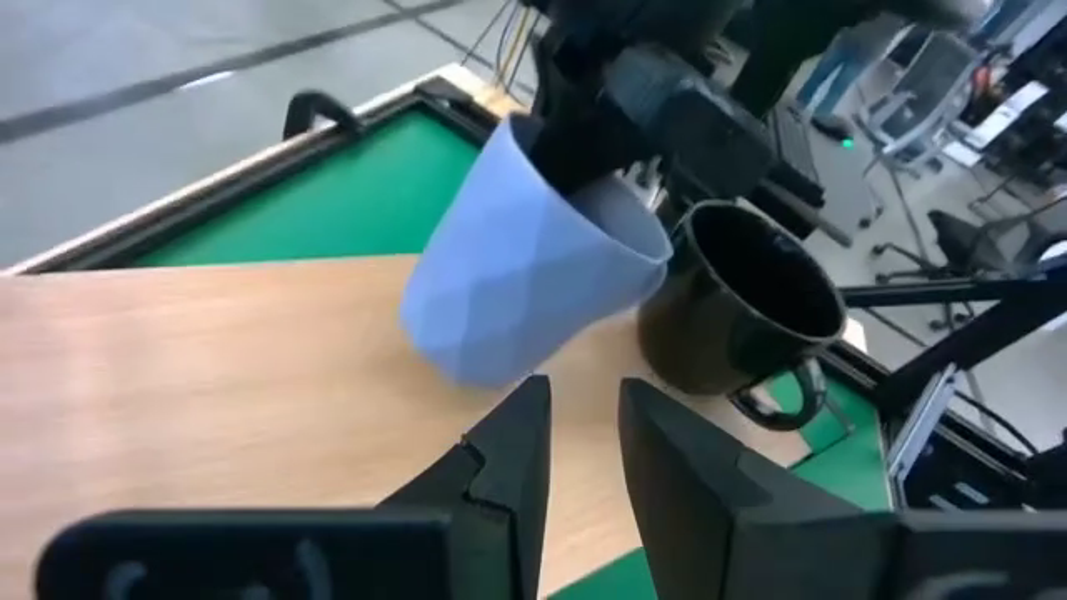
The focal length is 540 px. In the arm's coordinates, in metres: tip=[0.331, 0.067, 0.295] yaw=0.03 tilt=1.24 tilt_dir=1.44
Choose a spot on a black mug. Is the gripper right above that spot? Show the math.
Black mug: pixel (742, 314)
Spot straight below the gripper: below the picture
Gap right in the picture ≈ 0.129 m
Gap up in the picture ≈ 0.139 m
Picture right, in the arm's axes = (cos(yaw), sin(yaw)) = (cos(0.03), sin(0.03)) = (1.000, 0.030)
Picture up, in the arm's axes = (-sin(yaw), cos(yaw)) = (-0.030, 1.000)
Move = gap right · picture right + gap up · picture up = 0.129 · (1.000, 0.030) + 0.139 · (-0.030, 1.000) = (0.125, 0.143) m
Target = tip + move = (0.331, 0.067) + (0.125, 0.143) = (0.456, 0.210) m
Length of the move = √(0.125² + 0.143²) = 0.190 m
Lined up (within 0.02 m)? 0.190 ≥ 0.02, so no
